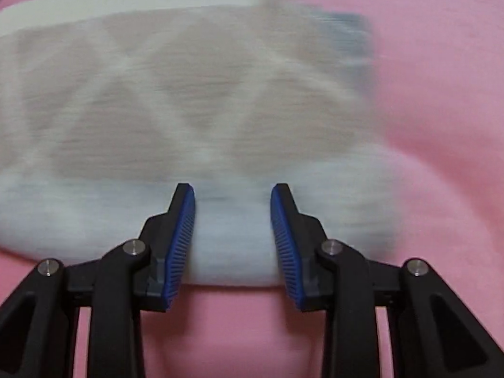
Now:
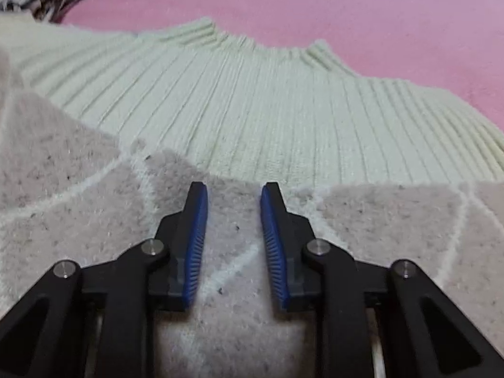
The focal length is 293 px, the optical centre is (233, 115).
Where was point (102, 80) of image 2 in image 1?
[8, 20]
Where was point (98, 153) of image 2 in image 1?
[2, 43]
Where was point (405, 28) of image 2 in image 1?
out of view
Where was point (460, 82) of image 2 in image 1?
out of view
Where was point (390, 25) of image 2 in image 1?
out of view
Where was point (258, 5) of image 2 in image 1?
out of view
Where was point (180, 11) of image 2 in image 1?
out of view
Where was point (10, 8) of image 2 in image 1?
out of view
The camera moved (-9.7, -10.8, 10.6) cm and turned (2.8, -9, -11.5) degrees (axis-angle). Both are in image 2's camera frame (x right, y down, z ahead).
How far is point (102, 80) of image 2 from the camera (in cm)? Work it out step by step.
In image 1: (8, 20)
Lens distortion: too large to triangulate
Estimated depth ≈ 16.0 cm
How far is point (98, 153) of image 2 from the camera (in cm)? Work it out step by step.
In image 1: (2, 43)
Lens distortion: too large to triangulate
Estimated depth ≈ 12.3 cm
